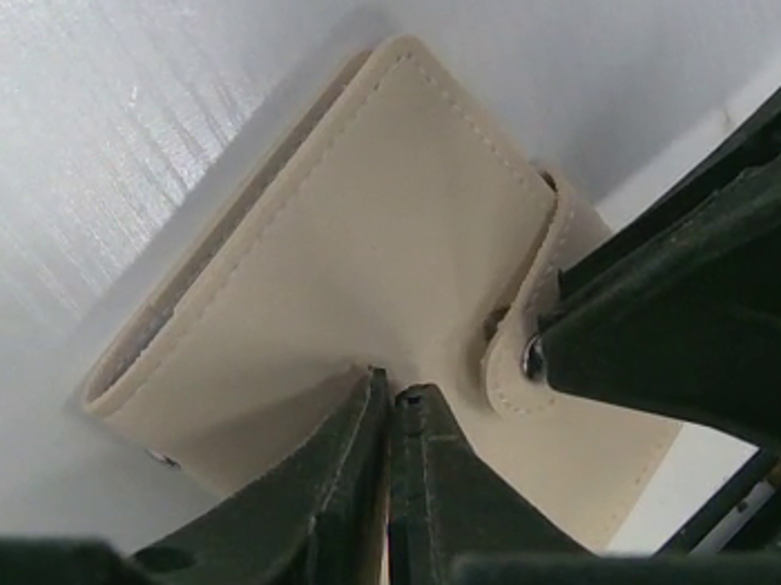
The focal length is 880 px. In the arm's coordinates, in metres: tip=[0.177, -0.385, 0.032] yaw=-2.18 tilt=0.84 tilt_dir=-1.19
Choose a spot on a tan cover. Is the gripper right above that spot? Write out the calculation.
Tan cover: pixel (393, 237)
Spot straight below the gripper: (390, 404)
Gap right in the picture: about 0.003 m
Gap up in the picture: about 0.028 m
Picture right, in the arm's axes = (cos(yaw), sin(yaw)) = (cos(-2.18), sin(-2.18)) = (-0.572, -0.820)
Picture up, in the arm's axes = (-sin(yaw), cos(yaw)) = (0.820, -0.572)
Move = gap right * picture right + gap up * picture up = 0.003 * (-0.572, -0.820) + 0.028 * (0.820, -0.572) = (0.021, -0.018) m
Goal = tip + move = (0.177, -0.385) + (0.021, -0.018) = (0.198, -0.403) m
Distance to move = sqrt(0.021^2 + (-0.018)^2) = 0.028 m
Lined up (within 0.02 m)? 0.028 >= 0.02, so no
